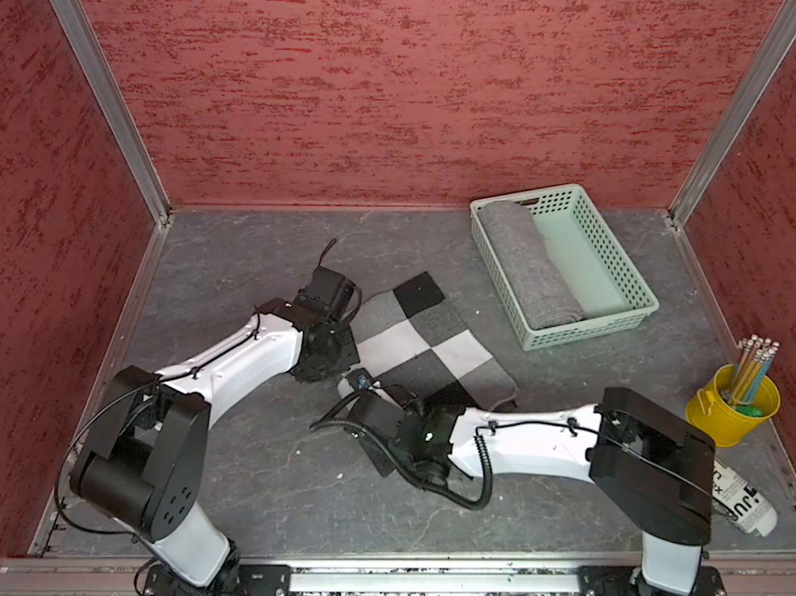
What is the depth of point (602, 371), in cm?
99.0
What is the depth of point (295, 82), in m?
1.008
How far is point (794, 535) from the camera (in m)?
0.814
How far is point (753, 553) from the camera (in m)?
0.812
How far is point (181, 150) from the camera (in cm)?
115.3
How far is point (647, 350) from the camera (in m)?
1.014
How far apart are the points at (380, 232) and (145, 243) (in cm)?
53.4
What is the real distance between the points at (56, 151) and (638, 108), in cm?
105.4
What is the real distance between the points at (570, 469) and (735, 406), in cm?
48.9
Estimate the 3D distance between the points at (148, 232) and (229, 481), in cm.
63.8
